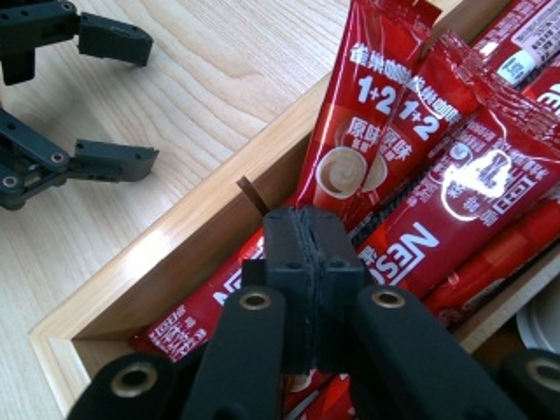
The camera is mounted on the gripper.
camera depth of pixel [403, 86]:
10.8 cm
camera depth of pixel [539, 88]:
12.3 cm
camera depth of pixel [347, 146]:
9.1 cm
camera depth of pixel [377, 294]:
7.3 cm
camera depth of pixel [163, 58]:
23.8 cm
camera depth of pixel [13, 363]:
19.0 cm
